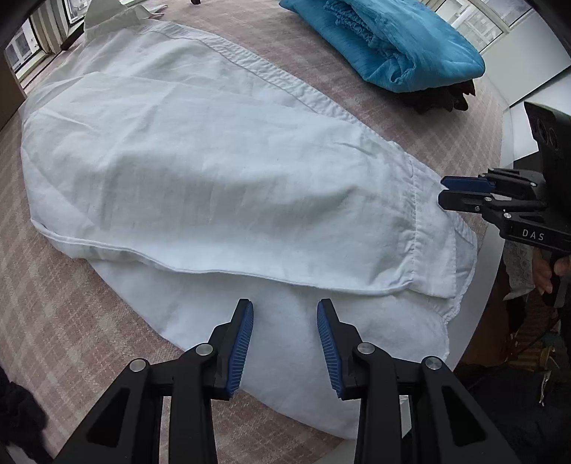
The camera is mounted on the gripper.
1. what is distance of the spot at (288, 278) to the camera
In meters, please. Roughly is fine.
0.13 m
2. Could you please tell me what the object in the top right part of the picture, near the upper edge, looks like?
It is a bundle of folded or bunched blue fabric.
3. Which is farther away in this picture, the spot at (345, 255) or the spot at (169, 175)?
the spot at (345, 255)
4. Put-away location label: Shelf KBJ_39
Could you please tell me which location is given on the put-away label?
Shelf KBJ_39
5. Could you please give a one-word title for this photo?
Laundry
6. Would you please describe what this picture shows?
A white piece of cloth lies partly folded on a brownish checked surface, with blue fabric nearby and black gripper fingers at the bottom and right edges.
7. Depth of the point seen at (214, 171) from the viewer? In meters, please. Roughly is fine.
0.13 m
